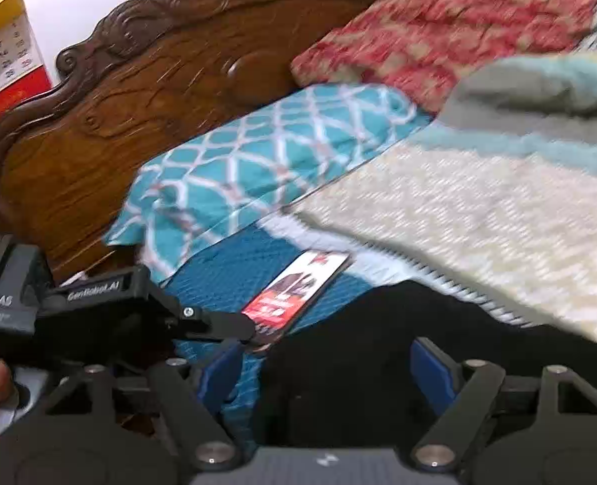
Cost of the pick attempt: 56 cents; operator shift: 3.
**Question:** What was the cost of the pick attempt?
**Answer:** The pick attempt cost 56 cents.

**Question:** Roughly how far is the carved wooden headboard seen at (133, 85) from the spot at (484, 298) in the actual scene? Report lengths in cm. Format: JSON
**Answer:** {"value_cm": 107.5}

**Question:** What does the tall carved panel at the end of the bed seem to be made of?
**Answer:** It seems to be made of wood.

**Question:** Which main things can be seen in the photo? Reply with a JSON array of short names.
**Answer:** ["headboard", "pillow", "phone", "blanket", "black cloth", "red floral fabric", "calendar", "gripper"]

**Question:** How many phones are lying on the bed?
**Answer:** Just one.

